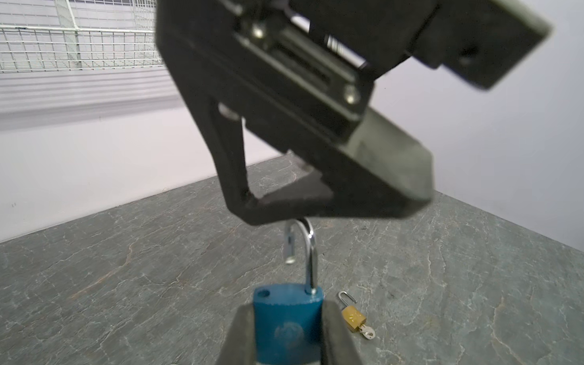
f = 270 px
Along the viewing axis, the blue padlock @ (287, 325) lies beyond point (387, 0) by 43 millimetres.
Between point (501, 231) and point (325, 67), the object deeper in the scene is point (501, 231).
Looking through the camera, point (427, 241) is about 495 millimetres away.
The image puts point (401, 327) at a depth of 349 millimetres.
